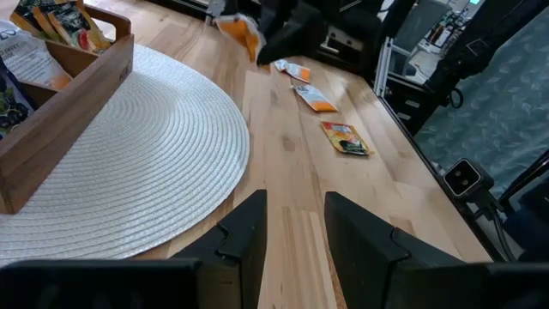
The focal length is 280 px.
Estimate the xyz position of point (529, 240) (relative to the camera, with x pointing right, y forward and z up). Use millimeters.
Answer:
(1207, 1311, -400)

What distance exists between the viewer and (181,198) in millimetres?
240

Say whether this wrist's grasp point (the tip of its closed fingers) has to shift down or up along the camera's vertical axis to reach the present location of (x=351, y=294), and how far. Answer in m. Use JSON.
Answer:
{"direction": "down", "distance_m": 0.022}

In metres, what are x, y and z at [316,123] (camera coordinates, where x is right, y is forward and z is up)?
(0.065, 0.444, 0.054)

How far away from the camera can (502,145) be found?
2211 mm

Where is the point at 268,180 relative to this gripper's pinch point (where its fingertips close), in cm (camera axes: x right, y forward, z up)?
(-1.9, 18.9, -0.6)

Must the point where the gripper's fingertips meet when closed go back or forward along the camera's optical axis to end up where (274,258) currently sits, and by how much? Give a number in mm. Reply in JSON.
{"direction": "forward", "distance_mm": 119}

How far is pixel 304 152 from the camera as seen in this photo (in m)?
0.366

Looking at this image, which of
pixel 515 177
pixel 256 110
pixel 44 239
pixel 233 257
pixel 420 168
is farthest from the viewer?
pixel 515 177

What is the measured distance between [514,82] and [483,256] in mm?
2540

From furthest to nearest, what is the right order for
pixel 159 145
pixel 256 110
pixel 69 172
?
pixel 256 110
pixel 159 145
pixel 69 172

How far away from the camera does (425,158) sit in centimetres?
48.7

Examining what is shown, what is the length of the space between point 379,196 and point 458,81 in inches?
25.93

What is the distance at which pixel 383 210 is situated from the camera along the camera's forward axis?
0.329m

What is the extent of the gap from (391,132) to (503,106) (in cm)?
238.5

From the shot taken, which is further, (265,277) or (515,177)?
(515,177)

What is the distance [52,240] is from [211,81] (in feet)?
0.981

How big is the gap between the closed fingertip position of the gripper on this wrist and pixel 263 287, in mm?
127

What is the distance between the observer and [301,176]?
1.066 ft

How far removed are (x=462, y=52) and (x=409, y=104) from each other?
0.187 metres

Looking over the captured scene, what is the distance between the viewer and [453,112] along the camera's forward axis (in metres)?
2.724

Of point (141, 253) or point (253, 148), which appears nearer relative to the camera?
point (141, 253)

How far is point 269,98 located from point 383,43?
1.442ft

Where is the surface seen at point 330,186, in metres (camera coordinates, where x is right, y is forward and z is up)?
(0.064, 0.330, -0.035)

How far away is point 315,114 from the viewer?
467mm

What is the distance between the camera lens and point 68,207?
0.199 meters

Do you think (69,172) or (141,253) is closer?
(141,253)
